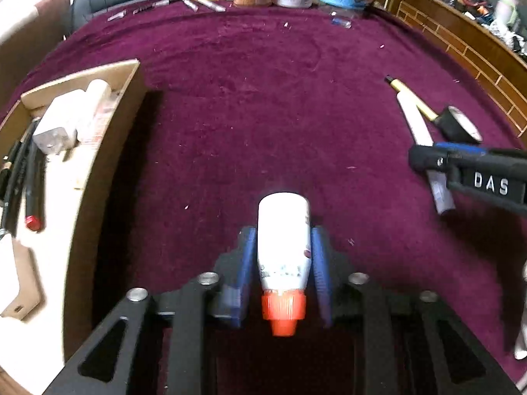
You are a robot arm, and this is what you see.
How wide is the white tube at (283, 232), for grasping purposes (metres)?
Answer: 0.024 meters.
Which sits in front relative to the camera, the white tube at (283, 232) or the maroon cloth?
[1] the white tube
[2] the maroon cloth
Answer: 1
